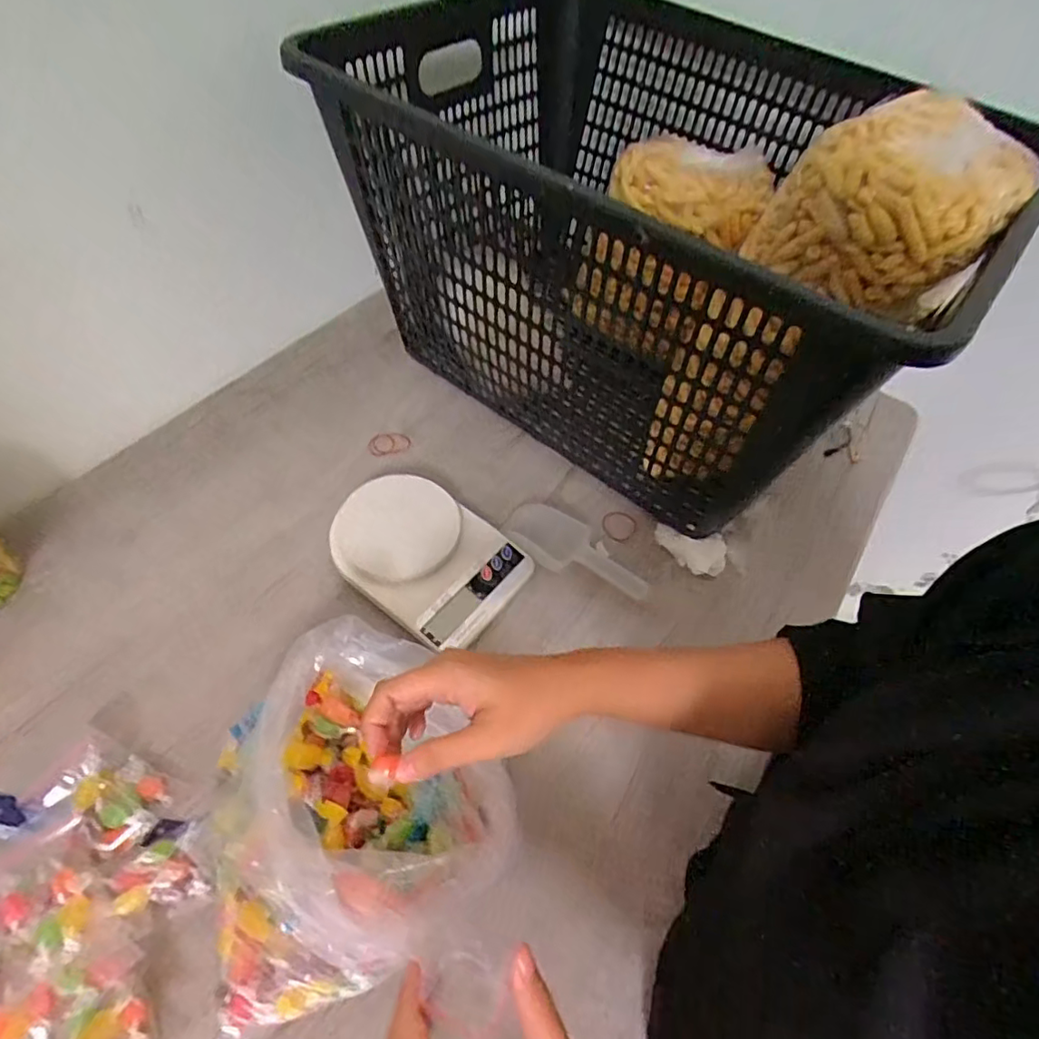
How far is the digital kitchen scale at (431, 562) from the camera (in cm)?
54.4
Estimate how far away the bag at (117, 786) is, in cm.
41.6
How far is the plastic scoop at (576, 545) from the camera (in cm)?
56.0
